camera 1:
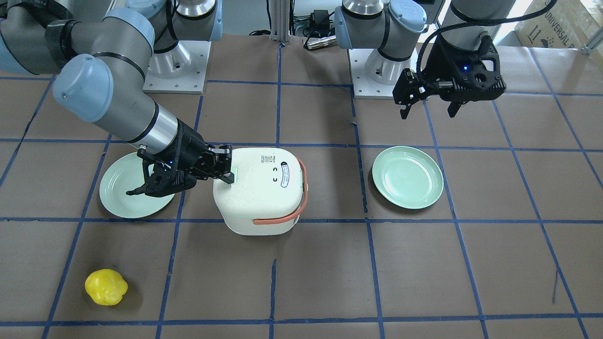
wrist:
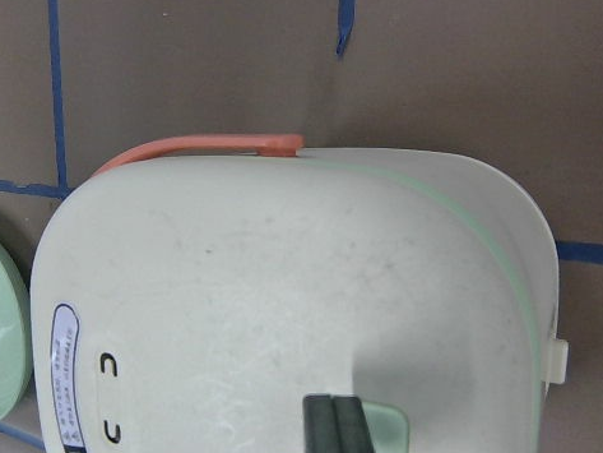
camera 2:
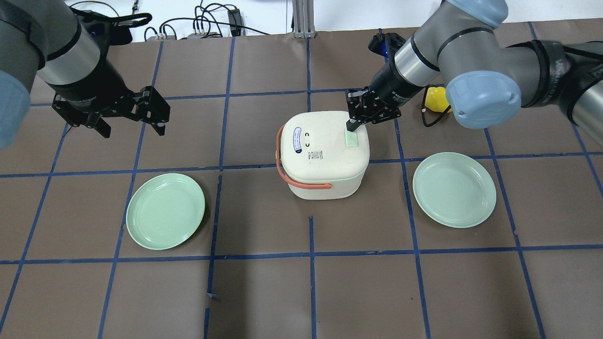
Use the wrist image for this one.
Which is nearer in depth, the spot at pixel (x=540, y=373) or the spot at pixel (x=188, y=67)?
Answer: the spot at pixel (x=540, y=373)
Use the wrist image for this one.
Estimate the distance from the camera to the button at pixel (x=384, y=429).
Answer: 158 mm
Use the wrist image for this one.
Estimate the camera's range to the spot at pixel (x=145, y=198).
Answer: 190 mm
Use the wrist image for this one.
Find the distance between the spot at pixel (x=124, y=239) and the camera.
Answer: 191 mm
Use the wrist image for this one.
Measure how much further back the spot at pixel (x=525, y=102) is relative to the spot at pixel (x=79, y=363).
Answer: 93 mm
